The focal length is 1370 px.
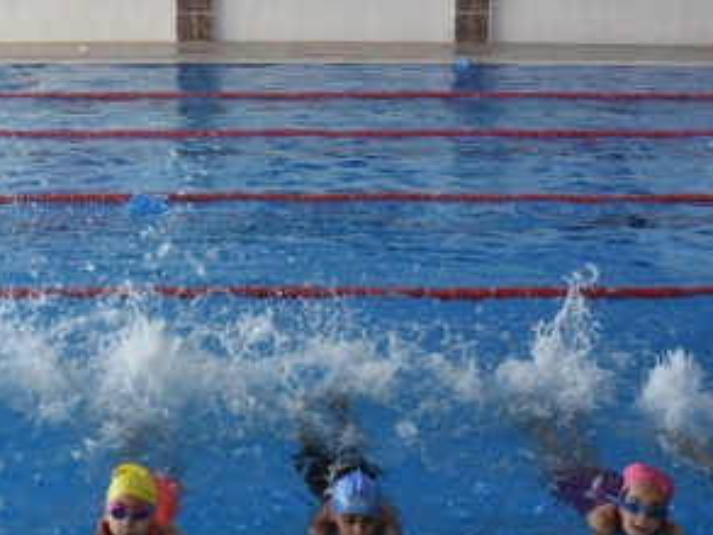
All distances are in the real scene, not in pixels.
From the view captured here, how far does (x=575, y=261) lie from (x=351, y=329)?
170 centimetres

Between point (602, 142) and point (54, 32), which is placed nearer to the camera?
point (602, 142)

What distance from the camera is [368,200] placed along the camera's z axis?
8.32m

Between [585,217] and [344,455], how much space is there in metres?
3.83

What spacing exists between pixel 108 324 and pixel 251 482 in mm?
1581

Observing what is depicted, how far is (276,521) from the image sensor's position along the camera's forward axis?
13.7ft

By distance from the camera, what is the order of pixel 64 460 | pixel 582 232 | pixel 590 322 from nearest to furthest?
pixel 64 460 < pixel 590 322 < pixel 582 232

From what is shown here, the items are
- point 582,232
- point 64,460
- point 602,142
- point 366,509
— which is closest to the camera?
point 366,509

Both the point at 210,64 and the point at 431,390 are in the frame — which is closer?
the point at 431,390

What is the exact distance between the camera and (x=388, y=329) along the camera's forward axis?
5.85m

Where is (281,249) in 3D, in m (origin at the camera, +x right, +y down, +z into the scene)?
(-0.39, -0.10, 7.13)

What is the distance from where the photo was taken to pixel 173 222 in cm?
770

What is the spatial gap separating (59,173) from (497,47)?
8444 millimetres

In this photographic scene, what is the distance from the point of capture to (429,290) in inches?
251

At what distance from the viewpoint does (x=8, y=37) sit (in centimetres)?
1637

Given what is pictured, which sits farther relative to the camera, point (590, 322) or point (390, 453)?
point (590, 322)

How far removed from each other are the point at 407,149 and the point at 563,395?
509 cm

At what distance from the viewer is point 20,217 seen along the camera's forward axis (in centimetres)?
772

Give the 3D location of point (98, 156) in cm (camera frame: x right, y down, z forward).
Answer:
(-182, -78, 955)

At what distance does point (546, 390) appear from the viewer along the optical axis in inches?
202

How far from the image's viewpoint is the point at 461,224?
25.6ft

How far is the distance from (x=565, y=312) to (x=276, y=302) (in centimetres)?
127

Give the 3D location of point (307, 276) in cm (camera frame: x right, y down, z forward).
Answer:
(-24, 4, 660)
